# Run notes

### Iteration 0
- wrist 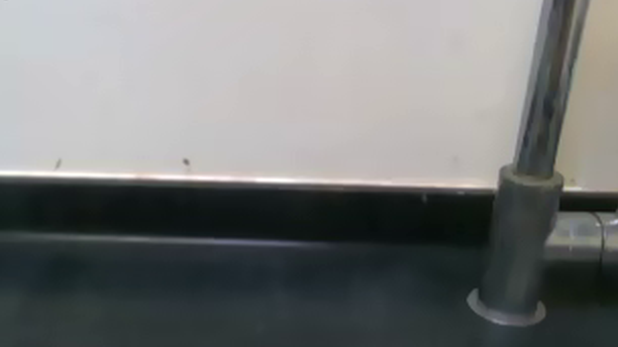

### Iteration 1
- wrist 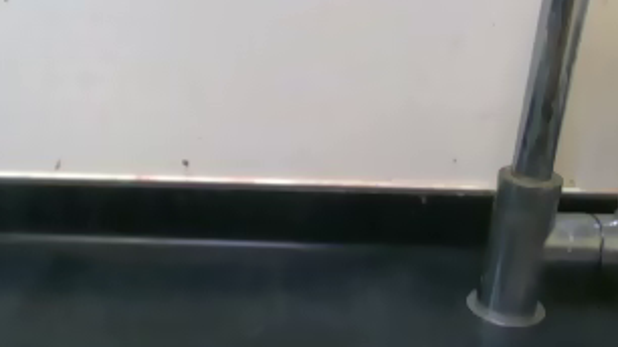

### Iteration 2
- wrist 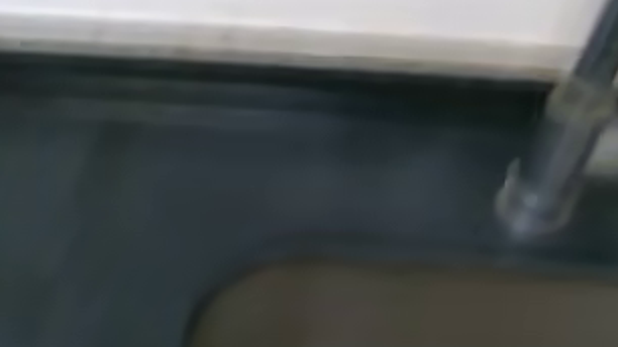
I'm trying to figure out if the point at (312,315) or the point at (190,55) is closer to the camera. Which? the point at (312,315)
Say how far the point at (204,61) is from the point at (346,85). 0.105 m
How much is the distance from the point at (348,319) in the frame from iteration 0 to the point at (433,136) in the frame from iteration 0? 0.154 m
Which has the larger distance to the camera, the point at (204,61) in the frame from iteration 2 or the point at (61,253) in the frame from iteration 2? the point at (204,61) in the frame from iteration 2
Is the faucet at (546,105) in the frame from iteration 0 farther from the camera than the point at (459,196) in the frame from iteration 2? no
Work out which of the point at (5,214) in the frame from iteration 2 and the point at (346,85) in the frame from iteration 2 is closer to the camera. the point at (5,214) in the frame from iteration 2
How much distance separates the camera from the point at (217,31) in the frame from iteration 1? 0.461 m
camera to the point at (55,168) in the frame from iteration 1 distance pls 0.496 m
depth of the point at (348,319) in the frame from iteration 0 0.411 m
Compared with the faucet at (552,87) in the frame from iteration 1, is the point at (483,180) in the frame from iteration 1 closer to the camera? no
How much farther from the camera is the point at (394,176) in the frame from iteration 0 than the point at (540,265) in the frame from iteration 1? 0.095 m
